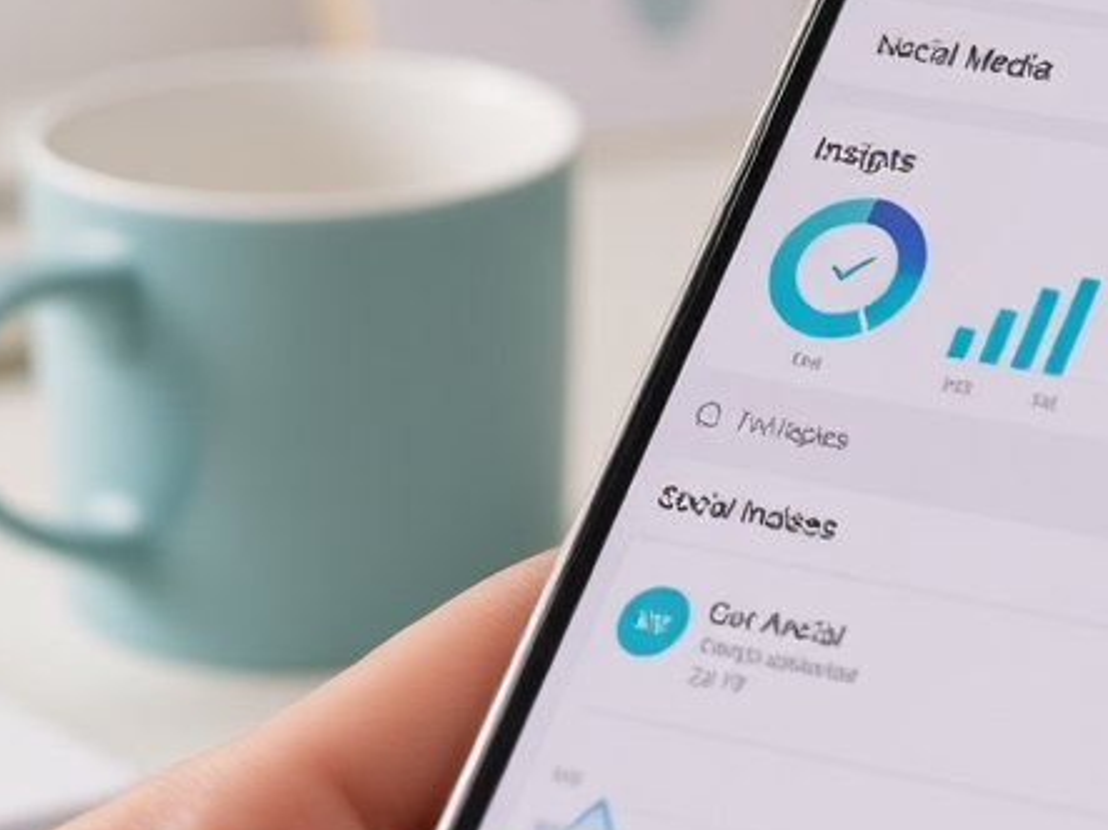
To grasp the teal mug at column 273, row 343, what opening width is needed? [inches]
4.0
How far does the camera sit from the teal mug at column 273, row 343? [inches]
31.9
